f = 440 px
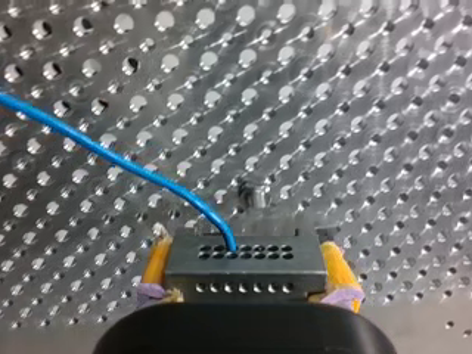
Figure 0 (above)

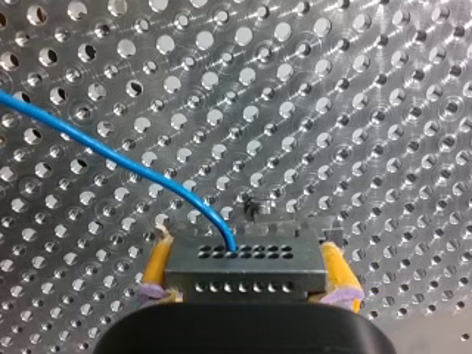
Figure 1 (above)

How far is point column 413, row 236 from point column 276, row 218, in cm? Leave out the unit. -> 8.9
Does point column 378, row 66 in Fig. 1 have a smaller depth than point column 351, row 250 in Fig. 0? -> Yes.
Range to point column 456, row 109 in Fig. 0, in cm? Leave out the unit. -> 24.5
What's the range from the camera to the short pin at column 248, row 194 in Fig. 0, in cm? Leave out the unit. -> 26.3
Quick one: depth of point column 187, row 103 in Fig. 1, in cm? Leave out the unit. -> 24.1
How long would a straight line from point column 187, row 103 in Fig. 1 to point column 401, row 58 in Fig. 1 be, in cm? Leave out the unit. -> 11.6
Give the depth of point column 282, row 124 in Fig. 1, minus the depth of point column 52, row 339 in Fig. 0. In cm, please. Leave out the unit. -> -6.9
